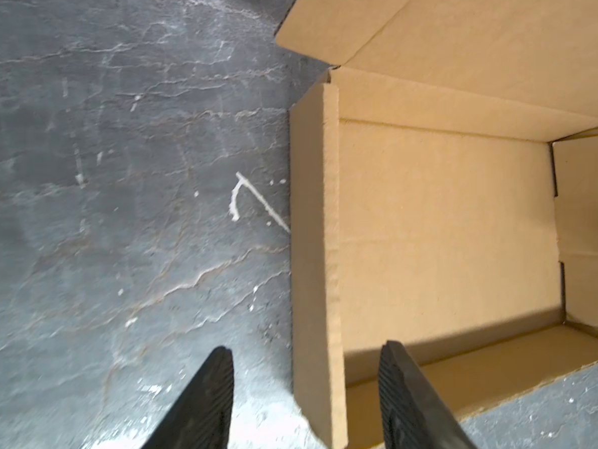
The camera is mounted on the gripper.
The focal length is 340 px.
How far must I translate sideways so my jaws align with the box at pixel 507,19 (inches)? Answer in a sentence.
The side offset from the fingertips to the box at pixel 507,19 works out to 3 in right.

